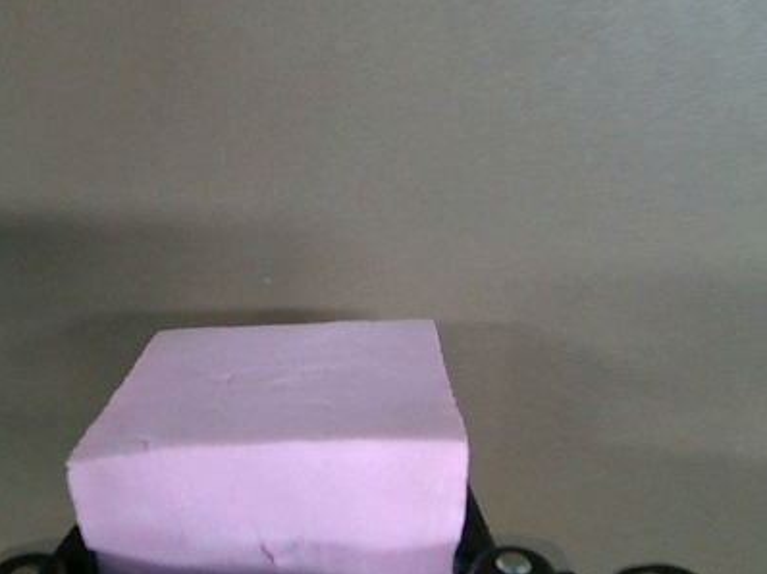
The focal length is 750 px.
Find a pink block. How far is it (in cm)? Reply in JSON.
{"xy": [268, 482], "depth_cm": 11.4}
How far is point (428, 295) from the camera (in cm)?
21.8
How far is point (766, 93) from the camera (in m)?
0.202
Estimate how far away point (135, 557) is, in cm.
11.7
